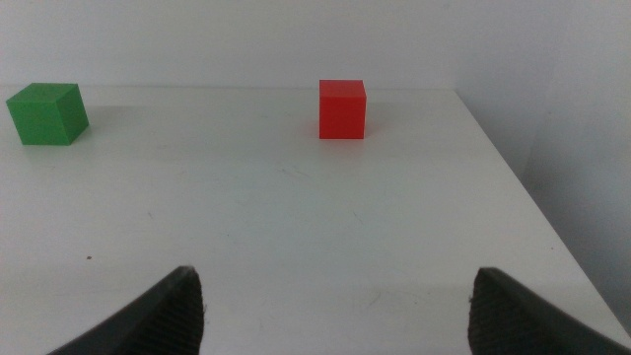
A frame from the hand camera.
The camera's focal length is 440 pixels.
Input: Looking down the gripper's axis, how far ahead of the tips is the red cube at 343,108? [mm] Number only.
Output: 371
Input: The red cube at 343,108 sideways from the fingers: how far? [mm] Number only. Use signs: + is right.
Output: 23
